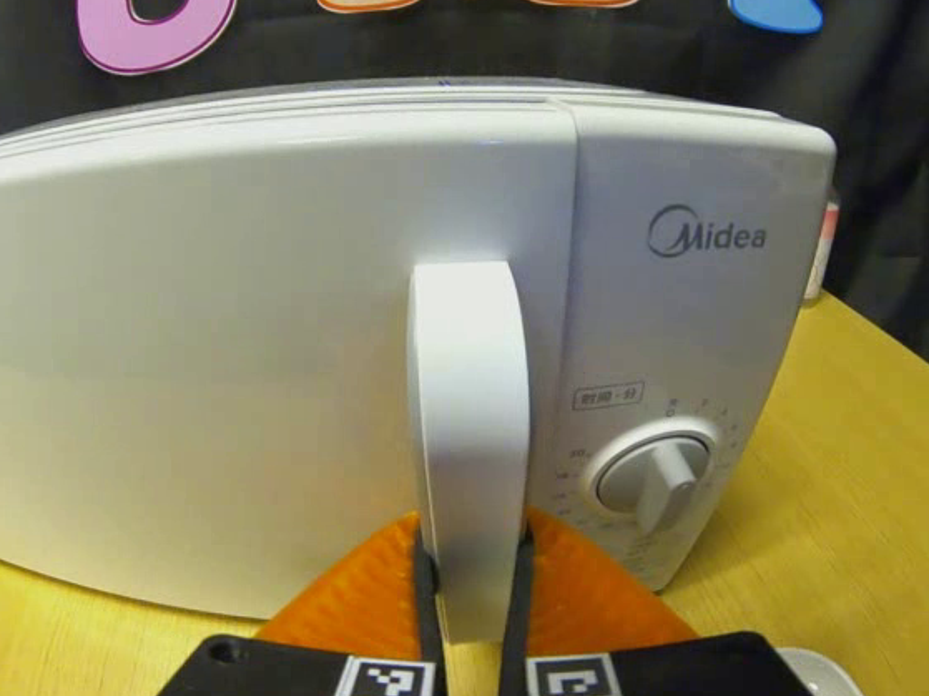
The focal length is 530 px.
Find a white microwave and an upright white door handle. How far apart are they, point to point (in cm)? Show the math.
White microwave: pixel (195, 346), depth ≈ 11.0 cm
Upright white door handle: pixel (469, 412), depth ≈ 9.0 cm
Offset in the image plane ≈ 6.4 cm
Depth offset = 11.0 - 9.0 = 2.0 cm
Distance = √(offset in the image plane² + depth offset²) = √(6.4² + 2.0²) = 6.7 cm
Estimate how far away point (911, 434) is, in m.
0.30
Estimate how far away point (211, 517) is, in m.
0.14
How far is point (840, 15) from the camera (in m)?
0.45
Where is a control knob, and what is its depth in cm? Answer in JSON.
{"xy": [657, 475], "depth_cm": 13.5}
